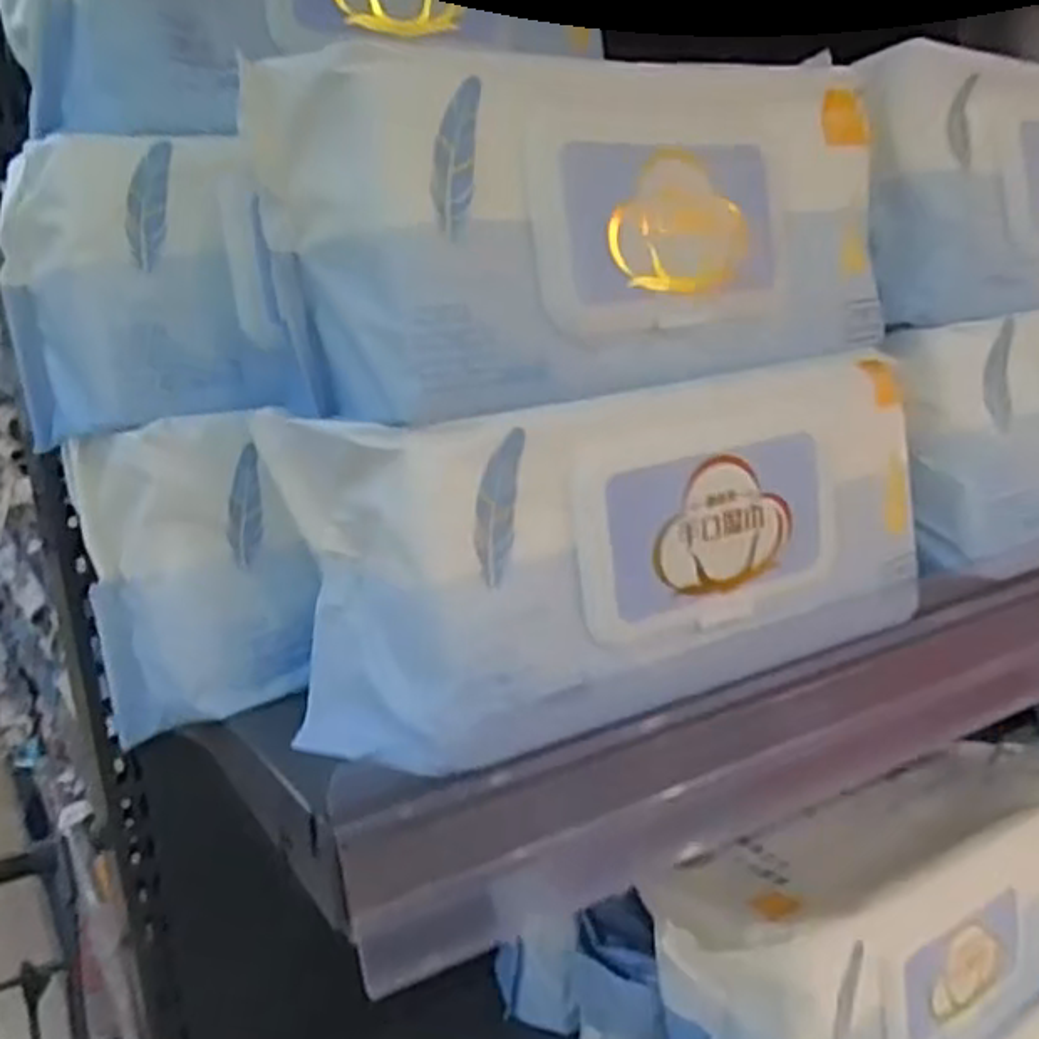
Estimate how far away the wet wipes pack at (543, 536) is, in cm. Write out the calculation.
Endpoints: (317, 598), (914, 536)
Real span ≈ 19.5 cm
Span in the image = sqrt((914 - 317)^2 + (598 - 536)^2) = 600 px
Focal length ≈ 1050 px
Depth = focal length * real span / span in the image = 1050 * 19.5 / 600 = 34.1 cm
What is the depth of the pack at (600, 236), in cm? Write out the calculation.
Endpoints: (265, 240), (868, 201)
Real span ≈ 18.9 cm
Span in the image = sqrt((868 - 265)^2 + (240 - 201)^2) = 604 px
Depth = focal length * real span / span in the image = 1050 * 18.9 / 604 = 32.9 cm
